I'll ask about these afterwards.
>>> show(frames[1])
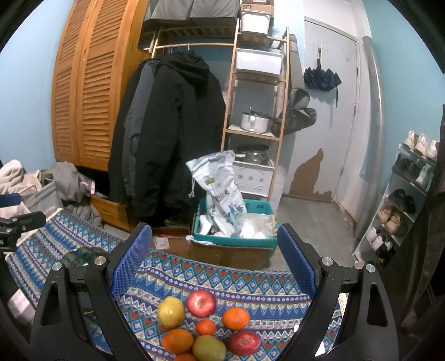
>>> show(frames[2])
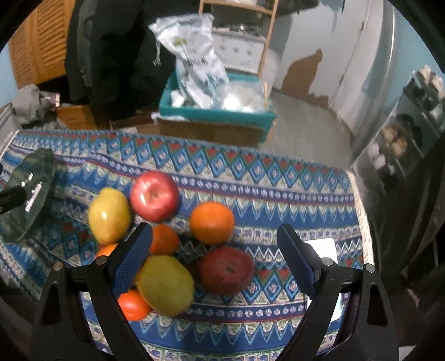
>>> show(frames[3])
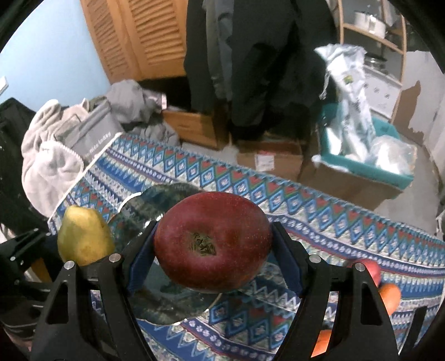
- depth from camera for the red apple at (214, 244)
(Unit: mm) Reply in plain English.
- The range from the camera to the red apple at (214, 244) is 80 mm.
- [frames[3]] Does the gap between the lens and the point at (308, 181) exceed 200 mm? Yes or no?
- yes
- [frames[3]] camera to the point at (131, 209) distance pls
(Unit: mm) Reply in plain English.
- The point at (131, 209) appears at a camera distance of 339 mm.
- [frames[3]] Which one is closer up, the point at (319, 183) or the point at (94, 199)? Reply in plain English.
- Weighing the point at (319, 183) against the point at (94, 199) for camera distance, the nearer is the point at (94, 199).
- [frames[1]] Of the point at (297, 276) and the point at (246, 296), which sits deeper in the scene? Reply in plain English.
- Between the point at (297, 276) and the point at (246, 296), the object deeper in the scene is the point at (246, 296).
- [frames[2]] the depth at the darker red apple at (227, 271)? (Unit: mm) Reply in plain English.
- The image puts the darker red apple at (227, 271) at a depth of 178 mm.
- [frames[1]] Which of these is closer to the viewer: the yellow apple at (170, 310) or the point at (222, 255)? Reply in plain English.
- Comparing the yellow apple at (170, 310) and the point at (222, 255), the smaller distance from the camera belongs to the yellow apple at (170, 310).
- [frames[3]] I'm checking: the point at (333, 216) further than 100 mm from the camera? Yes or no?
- yes
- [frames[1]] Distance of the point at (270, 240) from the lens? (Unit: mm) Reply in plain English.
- The depth of the point at (270, 240) is 615 mm.
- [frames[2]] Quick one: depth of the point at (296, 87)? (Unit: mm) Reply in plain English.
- The image puts the point at (296, 87) at a depth of 1338 mm.
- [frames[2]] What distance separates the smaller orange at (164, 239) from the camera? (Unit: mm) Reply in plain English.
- The smaller orange at (164, 239) sits 202 mm from the camera.
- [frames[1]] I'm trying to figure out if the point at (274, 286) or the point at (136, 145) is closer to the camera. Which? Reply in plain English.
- Of the point at (274, 286) and the point at (136, 145), nearest the camera position is the point at (274, 286).
